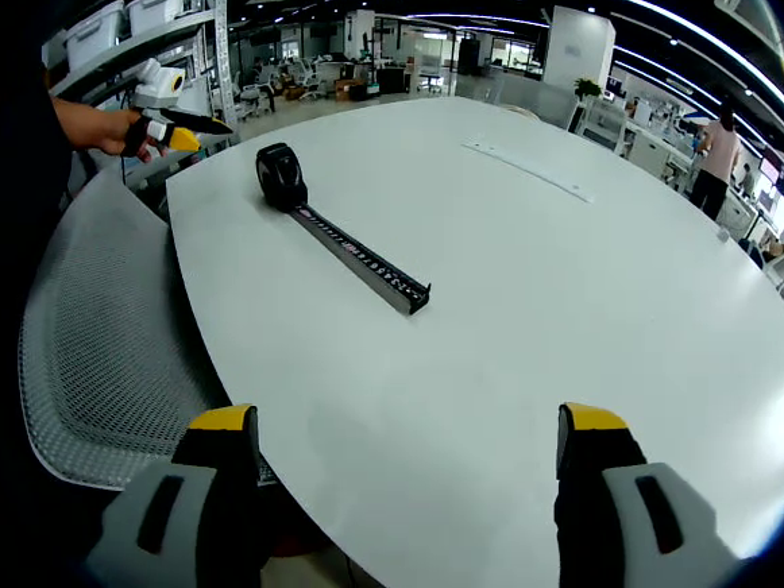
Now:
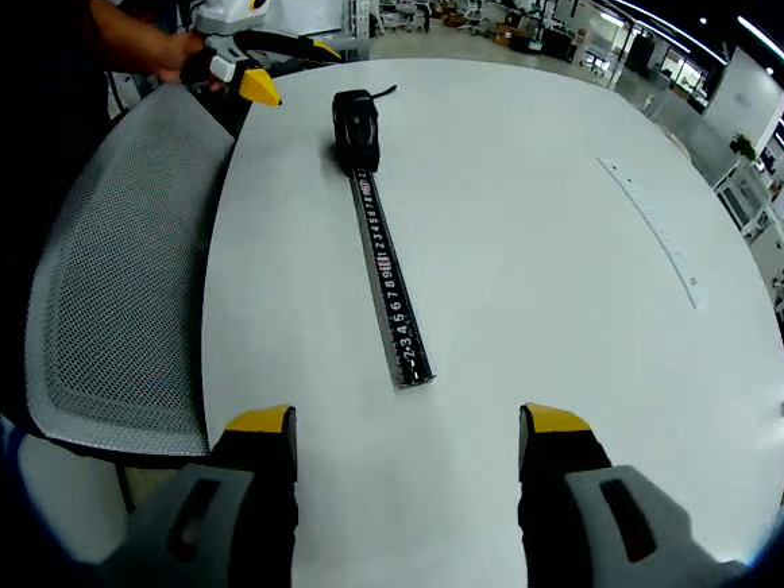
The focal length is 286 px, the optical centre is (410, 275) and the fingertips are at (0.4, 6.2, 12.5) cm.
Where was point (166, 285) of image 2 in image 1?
[154, 332]
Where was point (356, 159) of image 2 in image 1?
[292, 199]
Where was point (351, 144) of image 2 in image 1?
[285, 185]
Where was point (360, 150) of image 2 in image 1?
[294, 189]
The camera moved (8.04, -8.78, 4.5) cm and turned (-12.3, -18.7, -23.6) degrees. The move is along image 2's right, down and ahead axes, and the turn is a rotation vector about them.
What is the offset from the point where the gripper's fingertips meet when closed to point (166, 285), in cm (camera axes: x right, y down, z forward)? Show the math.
In image 1: (154, 332)
Lens distortion: noticeable, but triangulation still works here
Corrected for the turn = (154, 332) rotated by (12.3, 18.7, 23.6) degrees = (294, 195)
Disparity in x = 294 - 166 = 128 px
Pixels from centre = 294 - 410 = -116 px
Depth = (focal length * move right - pixels from centre * move ahead) / disparity = (286 * 8.04 - (-116) * 4.5) / 128 = (2299.44 - (-522)) / 128 = 2821.44 / 128 = 22.0 cm
Right of the camera ~ -25.8 cm
Down from the camera ~ 1.0 cm
From the fingertips = (right, down, depth) - fingertips = (-25.8, 1.0, 22.0) - (0.4, 6.2, 12.5) = (-26.2, -5.2, 9.5) cm
Between the fingers? no
